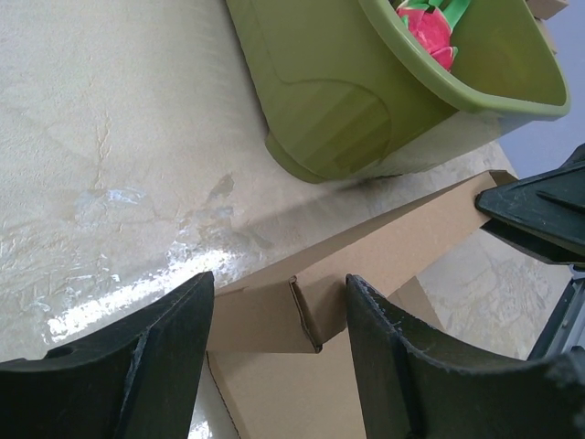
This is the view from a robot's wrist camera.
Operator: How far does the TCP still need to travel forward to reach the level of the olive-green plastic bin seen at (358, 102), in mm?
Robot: 137mm.
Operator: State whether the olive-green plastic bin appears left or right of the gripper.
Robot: Right.
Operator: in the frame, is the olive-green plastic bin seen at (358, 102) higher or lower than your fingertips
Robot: Higher.
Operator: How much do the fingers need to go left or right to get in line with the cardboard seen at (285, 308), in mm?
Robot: Right by 3mm.
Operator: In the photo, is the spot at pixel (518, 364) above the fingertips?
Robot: No.
